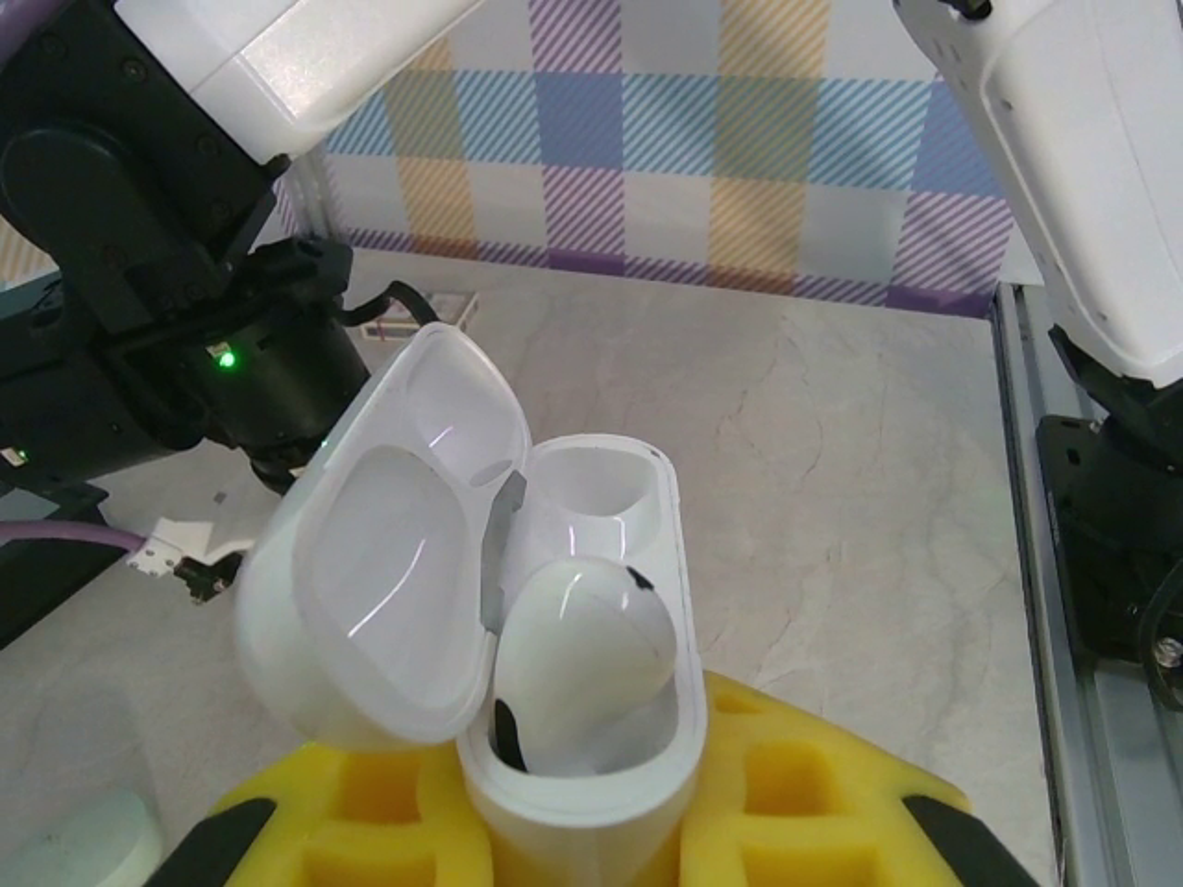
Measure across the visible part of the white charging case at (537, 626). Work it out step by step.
Actual size ≈ 3.8 cm
Opposite edges: (297, 482), (704, 727)
Apparent size = √((704 - 297)² + (727 - 482)²) = 475 px
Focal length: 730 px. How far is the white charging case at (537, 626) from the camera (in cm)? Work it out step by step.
Depth = focal length × actual size / apparent size = 730 × 3.8 / 475 = 5.8 cm
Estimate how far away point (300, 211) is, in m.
0.852
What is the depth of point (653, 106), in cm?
66.8
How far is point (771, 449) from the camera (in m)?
0.480
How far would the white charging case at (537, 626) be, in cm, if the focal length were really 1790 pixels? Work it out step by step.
Depth = focal length × actual size / apparent size = 1790 × 3.8 / 475 = 14.3 cm
